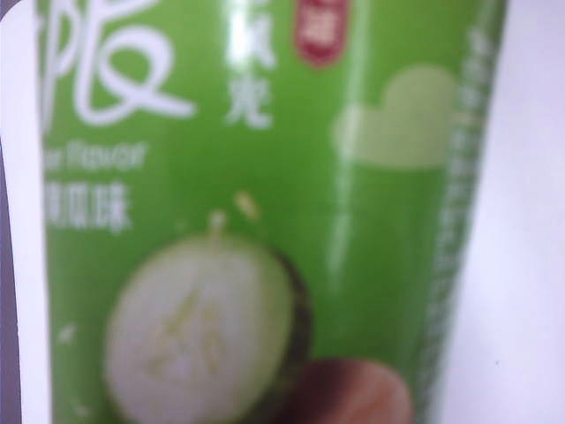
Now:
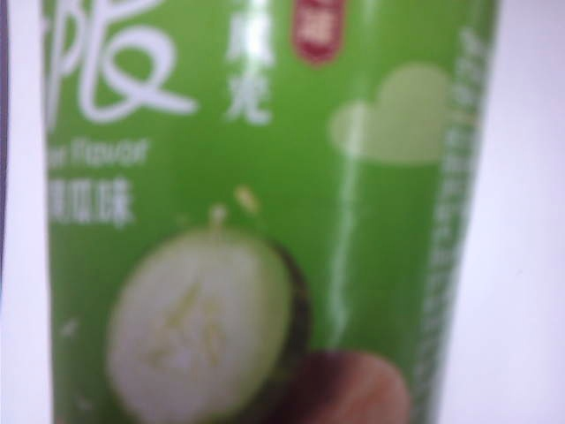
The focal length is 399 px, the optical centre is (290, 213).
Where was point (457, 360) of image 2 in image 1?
out of view
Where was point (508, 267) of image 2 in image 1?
[485, 358]
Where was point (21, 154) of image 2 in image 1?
[27, 309]
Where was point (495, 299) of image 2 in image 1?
[479, 392]
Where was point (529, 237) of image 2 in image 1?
[498, 324]
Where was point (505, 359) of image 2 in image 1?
out of view
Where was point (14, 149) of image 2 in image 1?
[21, 306]
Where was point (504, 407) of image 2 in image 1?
out of view
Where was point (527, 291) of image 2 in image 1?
[508, 380]
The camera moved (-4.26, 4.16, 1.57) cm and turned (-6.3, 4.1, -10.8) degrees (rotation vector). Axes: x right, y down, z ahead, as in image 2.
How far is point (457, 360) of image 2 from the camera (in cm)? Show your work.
In image 1: out of view, so can't triangulate
Depth by eye ~ 21.7 cm
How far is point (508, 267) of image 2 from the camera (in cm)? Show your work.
In image 1: (485, 358)
Lens distortion: small
Corrected for the turn = (485, 358) rotated by (6.3, -4.1, 10.8) degrees = (420, 336)
Shift in x = 420 - 508 = -88 px
Pixels from centre = 420 - 290 = 130 px
Depth = (focal length * move right - pixels from centre * move ahead) / shift = (399 * (-4.26) - 130 * 1.57) / (-88) = (-1699.74 - 204.1) / (-88) = -1903.84 / (-88) = 21.6 cm
